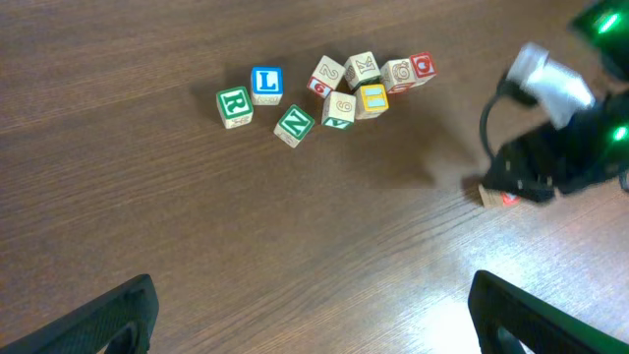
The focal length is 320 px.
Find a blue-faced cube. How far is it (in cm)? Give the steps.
Pixel: (267, 85)
Endpoints: (266, 67), (266, 104)
Span in pixels = 104 - 67 = 37 px
True span: about 3.9 cm
Depth = focal length * true span / span in pixels = 320 * 3.9 / 37 = 33.7 cm
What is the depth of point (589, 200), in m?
0.463
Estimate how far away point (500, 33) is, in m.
0.473
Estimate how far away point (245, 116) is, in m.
0.327
